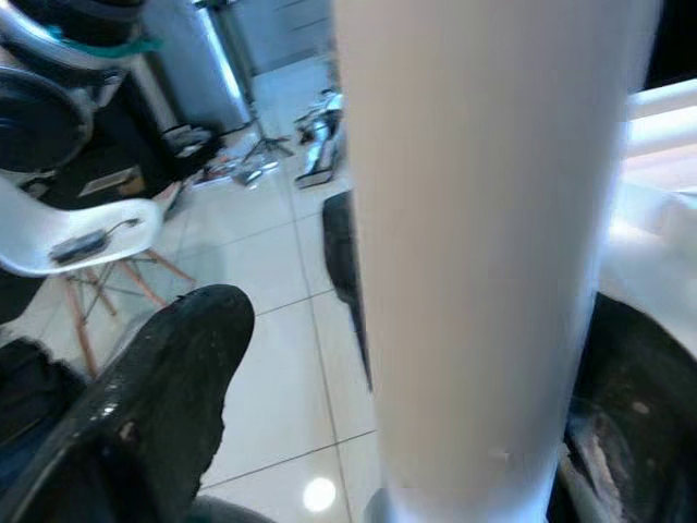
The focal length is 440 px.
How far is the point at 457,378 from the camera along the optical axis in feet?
0.217

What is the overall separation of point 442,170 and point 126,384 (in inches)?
2.03

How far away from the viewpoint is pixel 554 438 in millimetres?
77

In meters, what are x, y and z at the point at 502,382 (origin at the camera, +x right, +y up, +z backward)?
(0.023, -0.019, -0.066)

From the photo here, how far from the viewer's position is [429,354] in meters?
0.066

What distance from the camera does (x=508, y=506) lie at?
0.265 ft

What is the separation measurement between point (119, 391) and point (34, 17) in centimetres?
25.8

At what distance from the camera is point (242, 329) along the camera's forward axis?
9.1 centimetres

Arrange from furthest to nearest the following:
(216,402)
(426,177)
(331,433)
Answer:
(331,433)
(216,402)
(426,177)

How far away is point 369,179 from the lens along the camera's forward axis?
5.9cm

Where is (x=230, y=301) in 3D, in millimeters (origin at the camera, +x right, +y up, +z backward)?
(-23, -9, -87)

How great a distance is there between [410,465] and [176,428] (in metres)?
0.042

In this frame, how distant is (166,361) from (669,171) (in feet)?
1.172

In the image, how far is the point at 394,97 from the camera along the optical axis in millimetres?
53

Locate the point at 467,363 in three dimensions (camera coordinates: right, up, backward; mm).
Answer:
(18, -15, -64)

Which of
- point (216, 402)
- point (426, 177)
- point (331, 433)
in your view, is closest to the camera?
point (426, 177)

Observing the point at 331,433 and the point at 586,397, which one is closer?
the point at 586,397

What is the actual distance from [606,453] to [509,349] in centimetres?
2.4

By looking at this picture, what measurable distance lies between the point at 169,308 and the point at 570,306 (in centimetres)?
6.6

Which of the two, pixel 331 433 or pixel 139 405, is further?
pixel 331 433

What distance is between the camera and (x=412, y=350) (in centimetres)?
6.7

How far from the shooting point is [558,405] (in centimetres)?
7.2

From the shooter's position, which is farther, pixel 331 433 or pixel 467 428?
pixel 331 433
